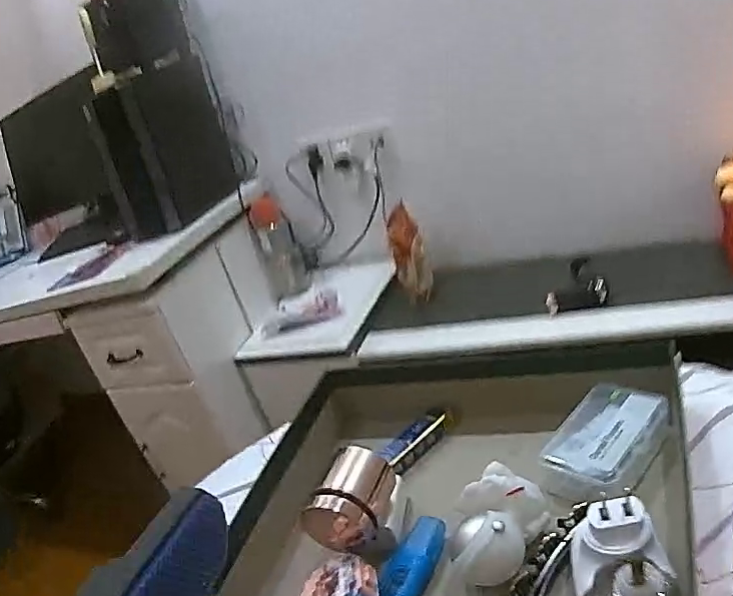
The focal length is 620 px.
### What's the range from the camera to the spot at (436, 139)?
About 1.40 meters

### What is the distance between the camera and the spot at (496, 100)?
About 1.31 meters

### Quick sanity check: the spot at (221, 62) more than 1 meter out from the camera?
Yep

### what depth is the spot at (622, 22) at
About 1.14 meters

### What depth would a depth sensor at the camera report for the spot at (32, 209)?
About 1.73 meters

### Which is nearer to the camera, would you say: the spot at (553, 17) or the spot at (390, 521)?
The spot at (390, 521)

